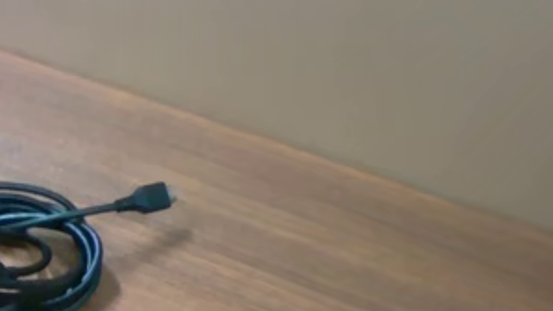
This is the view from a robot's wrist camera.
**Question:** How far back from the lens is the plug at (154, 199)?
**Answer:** approx. 44.2 centimetres

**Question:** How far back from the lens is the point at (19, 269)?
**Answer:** approx. 37.9 centimetres

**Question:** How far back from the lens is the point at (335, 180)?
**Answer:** approx. 60.5 centimetres

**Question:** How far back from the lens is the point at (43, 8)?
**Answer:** approx. 71.5 centimetres

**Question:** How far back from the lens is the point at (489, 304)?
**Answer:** approx. 45.6 centimetres

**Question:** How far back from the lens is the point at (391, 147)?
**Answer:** approx. 62.6 centimetres

